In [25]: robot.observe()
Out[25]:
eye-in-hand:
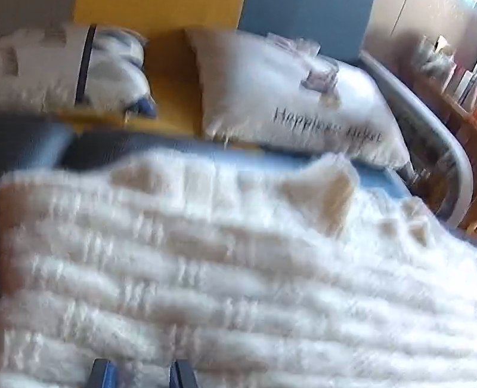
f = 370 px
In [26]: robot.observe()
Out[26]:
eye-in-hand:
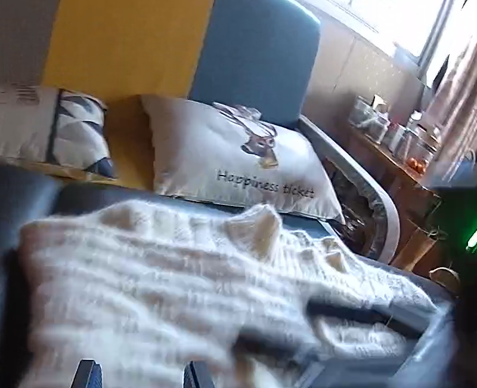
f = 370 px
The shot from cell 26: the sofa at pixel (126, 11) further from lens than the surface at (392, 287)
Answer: yes
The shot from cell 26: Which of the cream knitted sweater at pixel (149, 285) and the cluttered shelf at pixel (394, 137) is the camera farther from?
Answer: the cluttered shelf
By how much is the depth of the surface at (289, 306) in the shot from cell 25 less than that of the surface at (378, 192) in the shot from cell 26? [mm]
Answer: 720 mm
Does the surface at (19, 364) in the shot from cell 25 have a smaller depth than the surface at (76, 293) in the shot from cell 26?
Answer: yes
